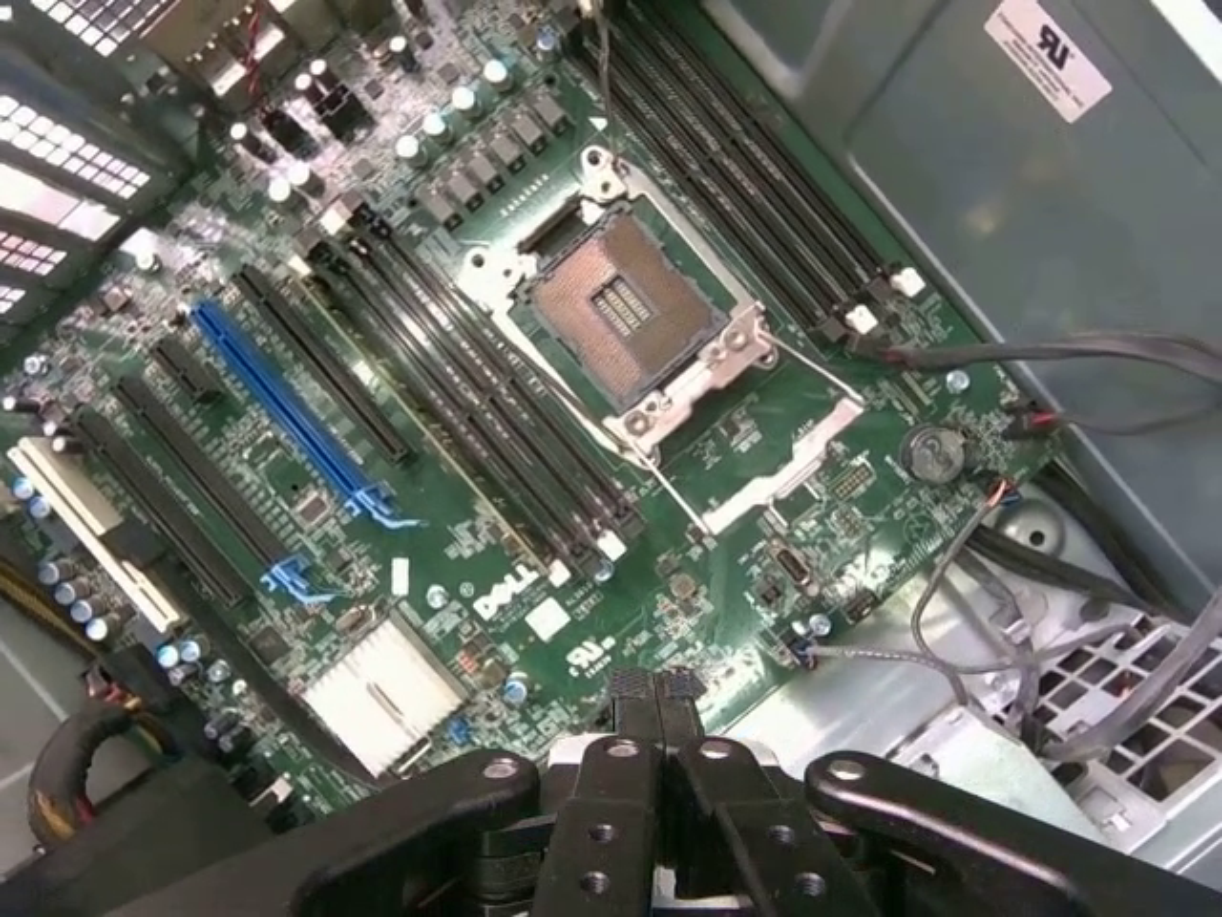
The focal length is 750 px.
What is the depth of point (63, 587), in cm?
27.5
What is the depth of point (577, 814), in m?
0.087
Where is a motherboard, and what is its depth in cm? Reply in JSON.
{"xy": [472, 405], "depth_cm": 27.4}
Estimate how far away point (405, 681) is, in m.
0.269
